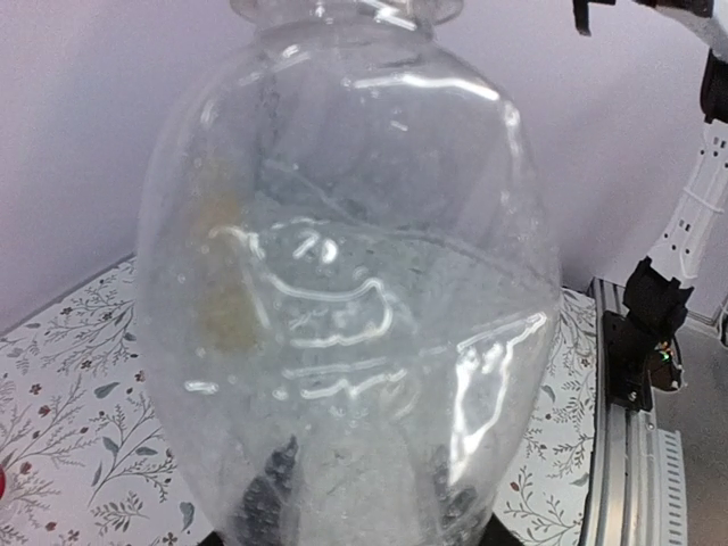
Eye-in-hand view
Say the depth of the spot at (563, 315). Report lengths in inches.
Its depth is about 21.1 inches.
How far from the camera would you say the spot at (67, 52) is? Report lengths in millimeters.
Estimated at 371 millimeters.
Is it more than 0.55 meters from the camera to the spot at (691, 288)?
No.
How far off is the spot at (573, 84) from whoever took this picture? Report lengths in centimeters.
It's about 50.6 centimeters away.
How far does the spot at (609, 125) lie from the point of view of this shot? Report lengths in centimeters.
Around 51.2 centimeters.
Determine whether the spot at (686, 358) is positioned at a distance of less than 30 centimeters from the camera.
No.
